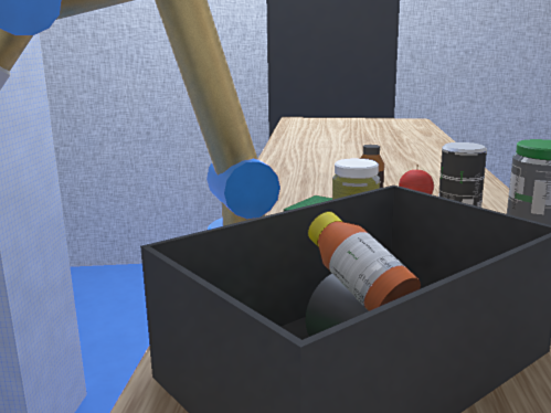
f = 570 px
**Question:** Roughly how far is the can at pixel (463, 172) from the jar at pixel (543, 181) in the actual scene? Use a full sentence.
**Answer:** The actual distance between the can at pixel (463, 172) and the jar at pixel (543, 181) is close to 14 cm.

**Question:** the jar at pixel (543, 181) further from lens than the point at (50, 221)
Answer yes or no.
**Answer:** no

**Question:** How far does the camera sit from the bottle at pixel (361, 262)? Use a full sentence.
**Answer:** The distance between the lens and the bottle at pixel (361, 262) is 44 cm.

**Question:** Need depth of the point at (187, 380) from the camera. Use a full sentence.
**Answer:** The z-distance from the camera to the point at (187, 380) is 44 cm.

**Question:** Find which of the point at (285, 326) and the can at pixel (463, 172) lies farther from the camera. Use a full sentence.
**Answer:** Comparing how far the point at (285, 326) and the can at pixel (463, 172) are from the camera, the farther is the can at pixel (463, 172).

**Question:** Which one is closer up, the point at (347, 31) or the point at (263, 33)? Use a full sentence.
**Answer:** Out of the point at (347, 31) and the point at (263, 33), closest to the camera is the point at (347, 31).

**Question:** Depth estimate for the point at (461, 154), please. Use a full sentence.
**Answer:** From the viewpoint of this photo, the point at (461, 154) is 81 cm away.

